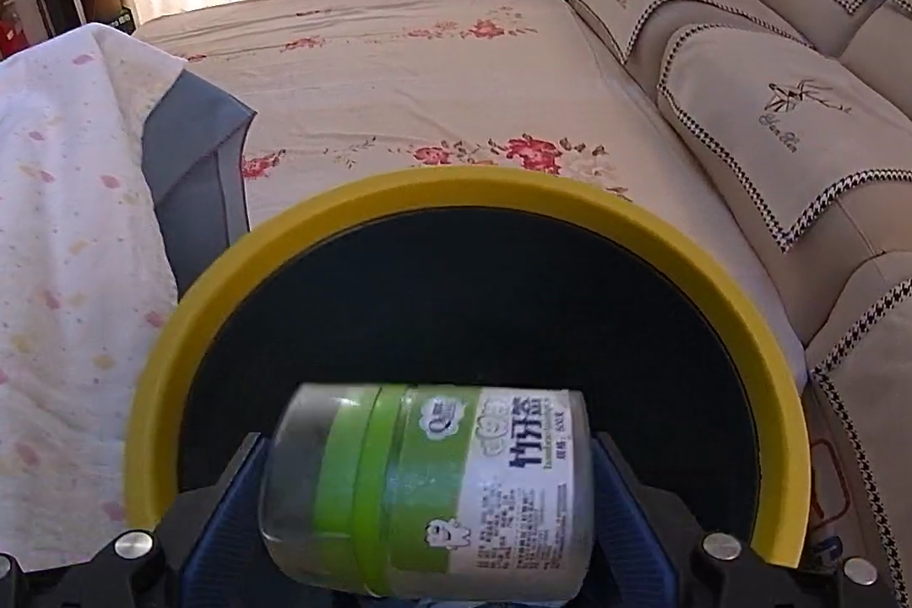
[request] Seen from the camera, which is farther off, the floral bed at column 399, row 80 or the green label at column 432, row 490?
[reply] the floral bed
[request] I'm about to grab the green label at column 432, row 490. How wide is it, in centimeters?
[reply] approximately 4 cm
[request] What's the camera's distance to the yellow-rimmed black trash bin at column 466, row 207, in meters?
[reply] approximately 0.22 m
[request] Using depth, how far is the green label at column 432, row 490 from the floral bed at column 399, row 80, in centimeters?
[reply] approximately 130 cm
